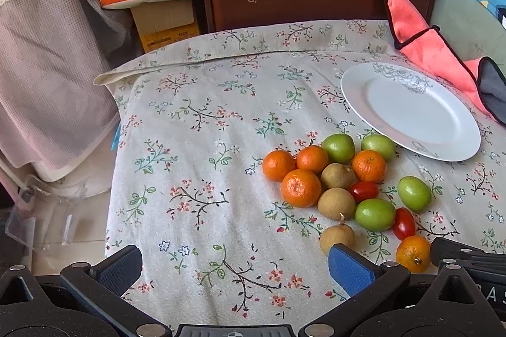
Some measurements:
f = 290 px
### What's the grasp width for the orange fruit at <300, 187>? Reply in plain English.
Best guess: 1.3 in.

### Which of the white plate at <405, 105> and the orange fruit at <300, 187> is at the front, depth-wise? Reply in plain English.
Looks like the orange fruit.

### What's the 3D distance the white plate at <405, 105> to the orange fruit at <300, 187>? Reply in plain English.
Close to 8.6 in.

